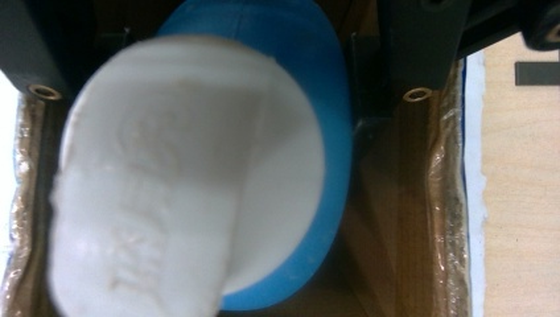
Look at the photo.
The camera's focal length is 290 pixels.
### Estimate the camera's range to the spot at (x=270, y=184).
6.2 centimeters

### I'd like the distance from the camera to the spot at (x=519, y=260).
24.5 centimeters

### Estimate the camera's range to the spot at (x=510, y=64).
25.5 centimeters

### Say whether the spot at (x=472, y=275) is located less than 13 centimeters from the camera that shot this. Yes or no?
No

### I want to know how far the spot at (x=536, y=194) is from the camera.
25.0 centimeters

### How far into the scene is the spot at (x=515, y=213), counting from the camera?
24.7 centimeters

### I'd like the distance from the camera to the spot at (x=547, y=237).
24.8 centimeters

